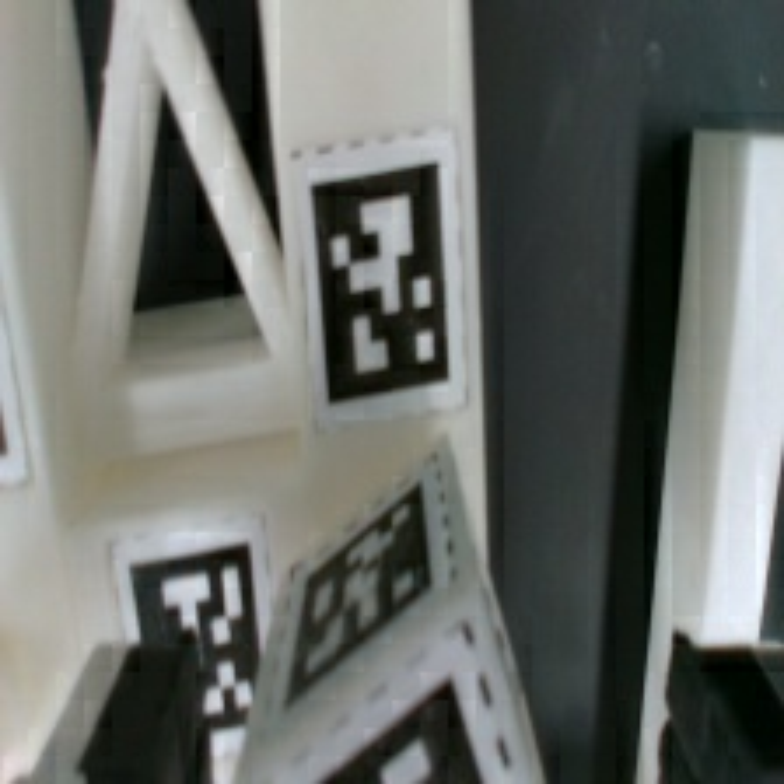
the narrow tagged white chair block at (729,386) distance to camera: 168 millimeters.
estimated 3D distance, the square tag at (379,225) to the narrow tagged white chair block at (729,386): 132 millimeters.
the square tag at (379,225) width across: 24 millimeters.
camera depth of the square tag at (379,225): 86 millimeters.
